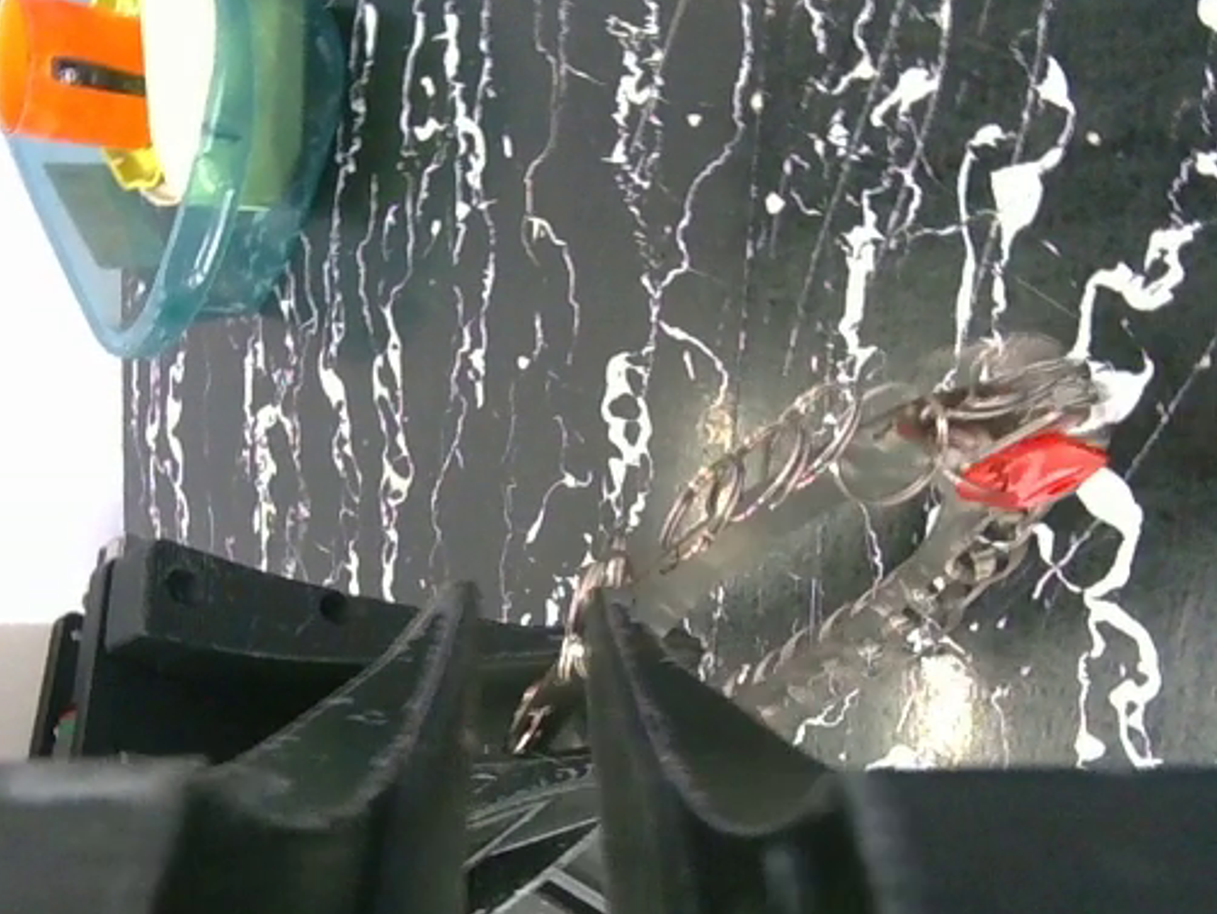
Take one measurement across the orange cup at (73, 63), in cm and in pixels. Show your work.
True size: about 8.0 cm
Endpoints: (63, 139), (81, 4)
Size in pixels = sqrt((81 - 63)^2 + (139 - 4)^2) = 136 px
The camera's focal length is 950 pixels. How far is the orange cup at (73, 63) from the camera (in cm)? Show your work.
Distance = focal length * true size / size in pixels = 950 * 8.0 / 136 = 55.9 cm
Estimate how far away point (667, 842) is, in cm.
4.3
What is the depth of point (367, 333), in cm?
50.2
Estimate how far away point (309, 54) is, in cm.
48.7
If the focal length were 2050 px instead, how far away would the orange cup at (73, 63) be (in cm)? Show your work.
Distance = focal length * true size / size in pixels = 2050 * 8.0 / 136 = 120.6 cm
